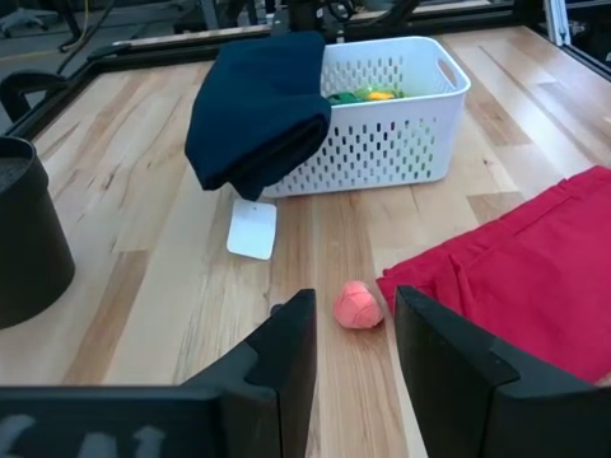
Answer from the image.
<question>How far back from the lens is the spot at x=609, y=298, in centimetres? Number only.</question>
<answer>24.6</answer>
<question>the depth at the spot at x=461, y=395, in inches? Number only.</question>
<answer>2.6</answer>
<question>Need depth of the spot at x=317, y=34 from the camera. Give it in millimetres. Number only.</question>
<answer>400</answer>
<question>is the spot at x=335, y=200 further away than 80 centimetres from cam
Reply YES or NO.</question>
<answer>NO</answer>
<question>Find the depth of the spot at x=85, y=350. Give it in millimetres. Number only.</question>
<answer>274</answer>
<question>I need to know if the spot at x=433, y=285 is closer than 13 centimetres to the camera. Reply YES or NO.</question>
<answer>NO</answer>
